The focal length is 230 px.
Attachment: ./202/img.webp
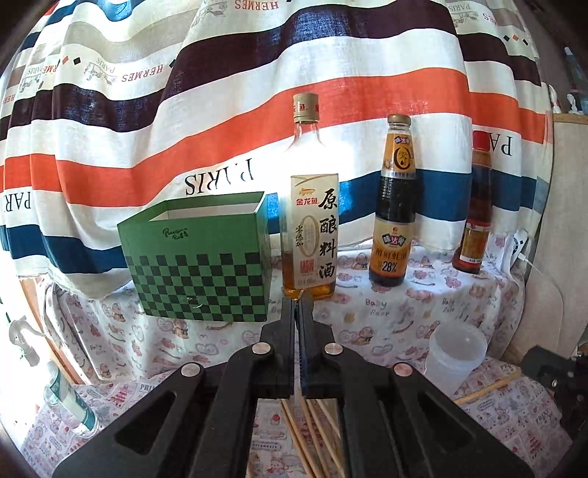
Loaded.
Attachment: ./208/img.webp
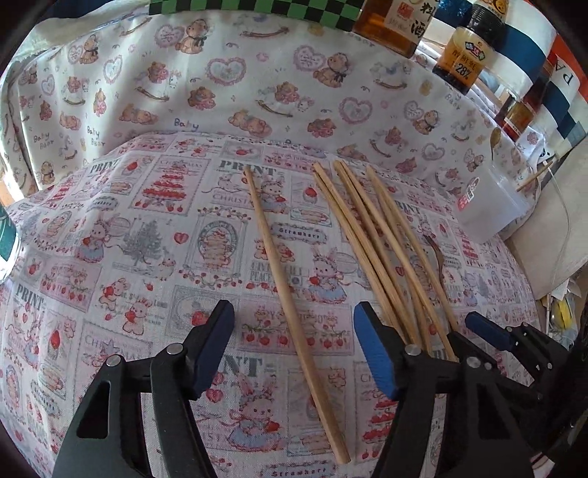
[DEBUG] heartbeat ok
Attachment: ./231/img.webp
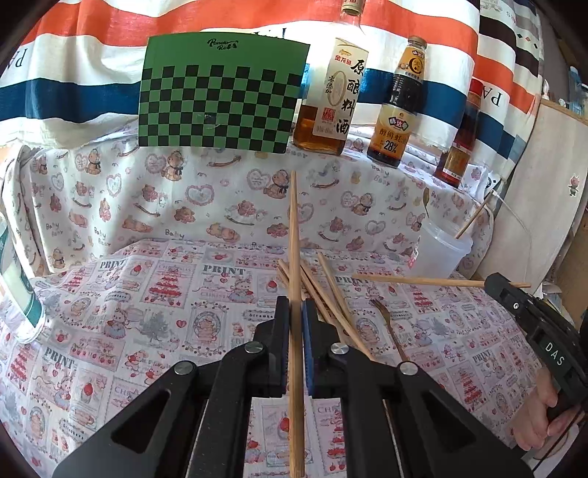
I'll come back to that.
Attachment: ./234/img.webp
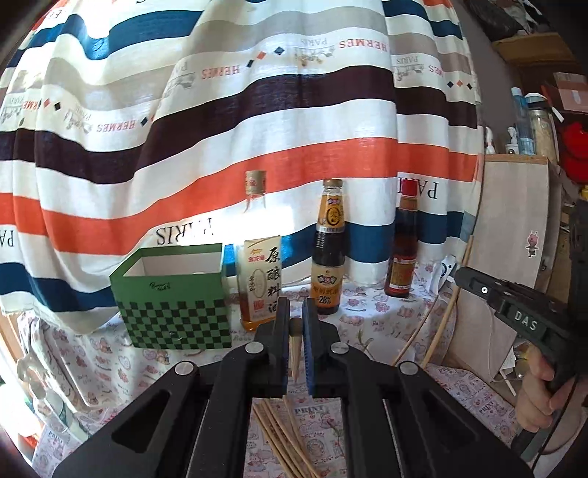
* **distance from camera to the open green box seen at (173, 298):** 272 millimetres
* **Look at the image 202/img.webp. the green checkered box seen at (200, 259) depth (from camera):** 224 millimetres
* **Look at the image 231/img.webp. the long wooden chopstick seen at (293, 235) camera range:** 172 millimetres
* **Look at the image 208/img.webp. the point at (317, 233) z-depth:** 178 millimetres
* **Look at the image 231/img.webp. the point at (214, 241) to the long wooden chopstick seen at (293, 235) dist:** 184 millimetres
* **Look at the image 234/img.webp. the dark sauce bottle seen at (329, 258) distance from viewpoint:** 383 millimetres
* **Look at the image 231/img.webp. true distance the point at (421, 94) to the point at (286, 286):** 363 millimetres
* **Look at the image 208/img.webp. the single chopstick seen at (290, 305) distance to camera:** 136 millimetres
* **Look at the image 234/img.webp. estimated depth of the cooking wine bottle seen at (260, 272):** 334 millimetres
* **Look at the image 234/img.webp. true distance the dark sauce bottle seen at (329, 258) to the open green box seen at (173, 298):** 257 millimetres
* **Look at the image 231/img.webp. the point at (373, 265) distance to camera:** 354 millimetres
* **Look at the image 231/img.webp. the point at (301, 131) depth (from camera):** 267 millimetres
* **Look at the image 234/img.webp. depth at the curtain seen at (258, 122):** 308 millimetres
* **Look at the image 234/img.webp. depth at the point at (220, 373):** 61 millimetres
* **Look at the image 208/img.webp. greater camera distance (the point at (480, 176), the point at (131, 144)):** the point at (480, 176)
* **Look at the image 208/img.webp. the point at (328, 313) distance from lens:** 143 millimetres
